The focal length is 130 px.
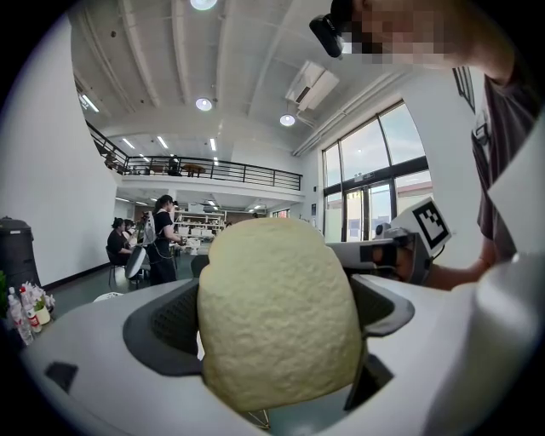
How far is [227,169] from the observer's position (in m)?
5.065

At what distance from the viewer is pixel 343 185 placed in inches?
149.19

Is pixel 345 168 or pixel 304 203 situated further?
pixel 304 203

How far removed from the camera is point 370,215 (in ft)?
9.732

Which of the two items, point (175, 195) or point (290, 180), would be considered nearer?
point (175, 195)

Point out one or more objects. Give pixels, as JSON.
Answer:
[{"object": "bread", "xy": [279, 323]}]

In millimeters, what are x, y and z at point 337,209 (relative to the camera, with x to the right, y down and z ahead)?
(2168, -251, 4118)

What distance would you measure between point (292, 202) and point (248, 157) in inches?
116.17

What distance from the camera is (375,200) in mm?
2858

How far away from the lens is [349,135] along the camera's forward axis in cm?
352.4

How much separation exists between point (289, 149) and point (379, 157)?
12.823 ft

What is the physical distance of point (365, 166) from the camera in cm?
308.3

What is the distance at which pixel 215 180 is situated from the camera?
4297mm

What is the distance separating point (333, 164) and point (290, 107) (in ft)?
9.025

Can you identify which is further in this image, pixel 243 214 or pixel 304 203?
pixel 243 214

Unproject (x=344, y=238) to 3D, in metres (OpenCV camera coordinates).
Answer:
(2.200, 0.652, 3.700)

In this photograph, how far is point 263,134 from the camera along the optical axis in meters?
5.141

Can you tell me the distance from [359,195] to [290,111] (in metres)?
4.063
